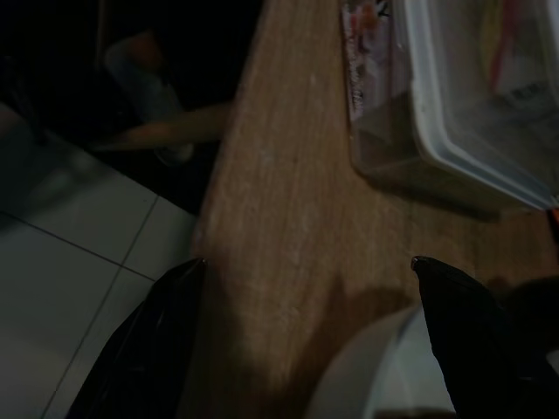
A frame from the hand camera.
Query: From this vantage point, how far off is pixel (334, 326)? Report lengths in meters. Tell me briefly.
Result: From where the picture was taken, pixel (334, 326) is about 0.194 meters away.
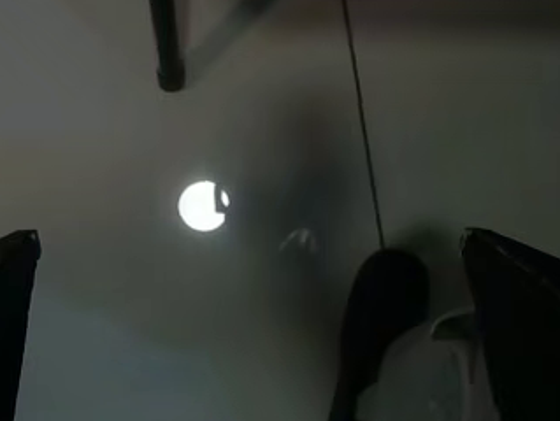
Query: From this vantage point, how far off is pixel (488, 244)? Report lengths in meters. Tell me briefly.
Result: From where the picture was taken, pixel (488, 244) is about 0.109 meters away.
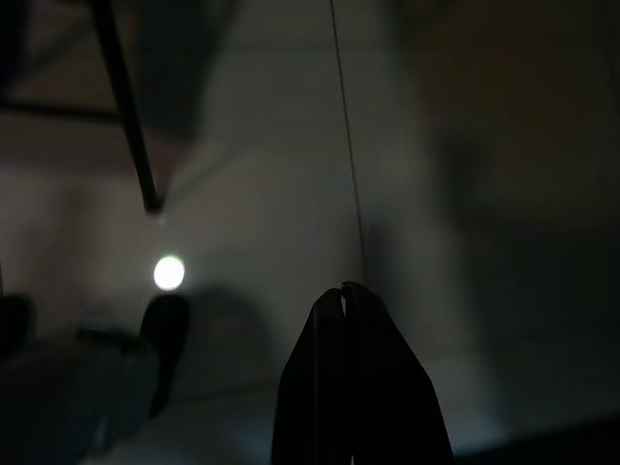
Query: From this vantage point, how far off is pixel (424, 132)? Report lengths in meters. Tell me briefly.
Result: From where the picture was taken, pixel (424, 132) is about 0.808 meters away.
